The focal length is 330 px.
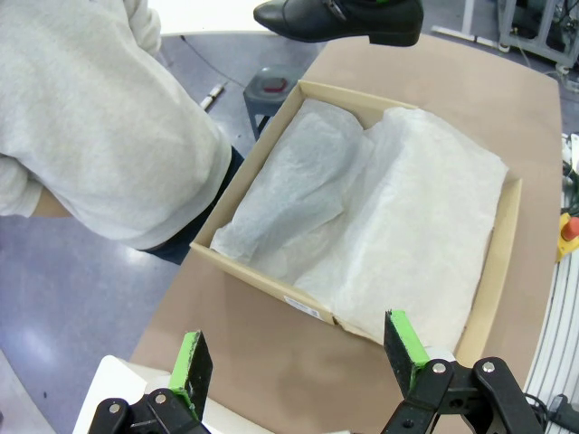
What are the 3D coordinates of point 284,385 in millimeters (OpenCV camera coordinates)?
(-8, 240, 443)

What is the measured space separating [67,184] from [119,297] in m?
1.478

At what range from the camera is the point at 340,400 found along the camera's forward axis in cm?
41.7

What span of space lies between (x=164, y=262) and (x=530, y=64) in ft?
8.857

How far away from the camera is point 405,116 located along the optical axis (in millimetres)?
452

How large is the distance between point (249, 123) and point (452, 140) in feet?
5.263

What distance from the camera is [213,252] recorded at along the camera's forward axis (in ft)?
1.378

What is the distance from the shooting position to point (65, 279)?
183.3cm

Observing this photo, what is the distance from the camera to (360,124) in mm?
559

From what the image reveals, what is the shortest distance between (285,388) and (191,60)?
2.578m

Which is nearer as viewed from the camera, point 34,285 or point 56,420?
point 56,420

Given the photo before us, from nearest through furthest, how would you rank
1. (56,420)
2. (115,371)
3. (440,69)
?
(115,371)
(440,69)
(56,420)

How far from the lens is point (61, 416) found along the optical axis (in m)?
1.427

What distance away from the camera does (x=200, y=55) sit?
2349 mm

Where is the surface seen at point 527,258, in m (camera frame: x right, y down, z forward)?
(0.390, 0.059, 0.439)

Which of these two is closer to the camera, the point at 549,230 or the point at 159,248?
the point at 549,230

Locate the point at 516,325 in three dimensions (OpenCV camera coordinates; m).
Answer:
(0.346, 0.157, 0.402)

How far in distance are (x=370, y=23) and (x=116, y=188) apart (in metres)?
0.469

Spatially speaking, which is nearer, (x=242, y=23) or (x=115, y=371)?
(x=115, y=371)

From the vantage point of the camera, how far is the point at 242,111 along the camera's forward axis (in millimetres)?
1955

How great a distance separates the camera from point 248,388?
1.478 ft

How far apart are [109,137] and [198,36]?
2594 mm

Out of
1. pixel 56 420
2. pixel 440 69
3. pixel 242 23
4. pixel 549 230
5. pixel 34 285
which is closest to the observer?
pixel 549 230
